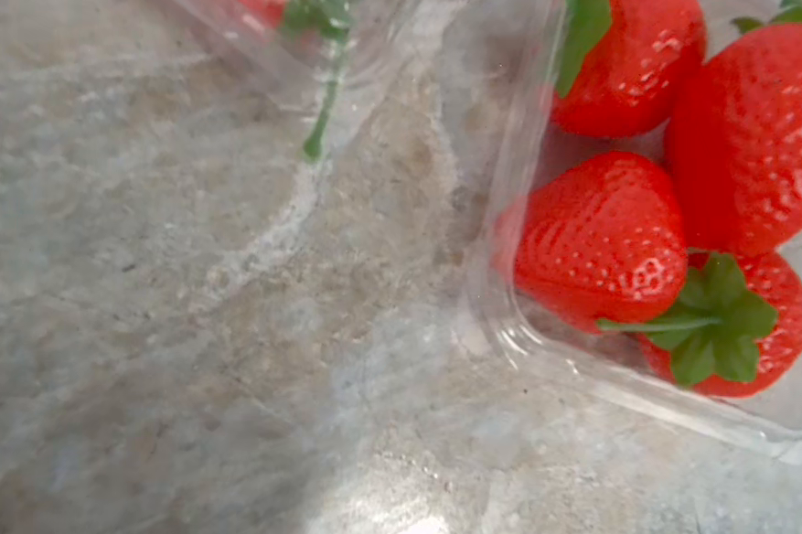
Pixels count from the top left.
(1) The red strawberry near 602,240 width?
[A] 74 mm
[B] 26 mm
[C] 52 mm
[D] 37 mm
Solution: [D]
